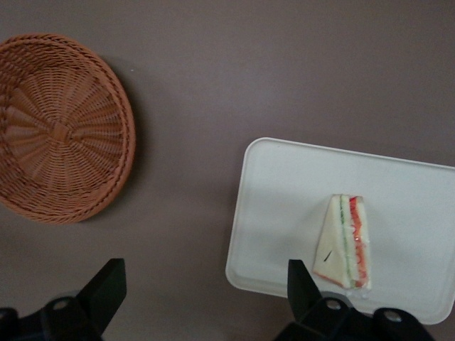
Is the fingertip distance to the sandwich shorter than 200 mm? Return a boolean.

False

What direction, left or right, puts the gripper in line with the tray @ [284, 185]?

Right.

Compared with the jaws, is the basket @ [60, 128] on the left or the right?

Left.

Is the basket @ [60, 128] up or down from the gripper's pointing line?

Up.

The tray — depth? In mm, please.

456 mm.

